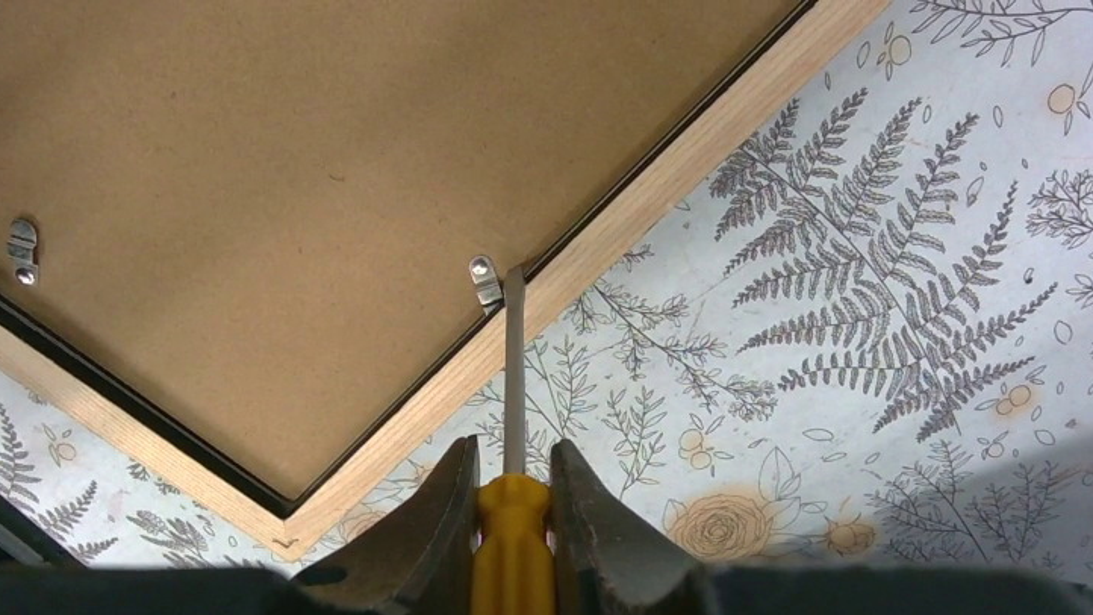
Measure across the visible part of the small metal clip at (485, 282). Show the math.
Real size ~ 1.8 cm
Edge pixels: (478, 257), (494, 309)
Size in the image = sqrt((494 - 478)**2 + (309 - 257)**2) = 54 px
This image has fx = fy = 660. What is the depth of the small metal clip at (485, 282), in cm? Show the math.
Depth = focal length * real size / size in the image = 660 * 1.8 / 54 = 22.0 cm
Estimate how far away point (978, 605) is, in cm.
3.2
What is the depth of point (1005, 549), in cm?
27.7
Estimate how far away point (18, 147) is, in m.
0.20
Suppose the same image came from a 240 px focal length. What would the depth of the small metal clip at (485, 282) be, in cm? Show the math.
Depth = focal length * real size / size in the image = 240 * 1.8 / 54 = 8.0 cm
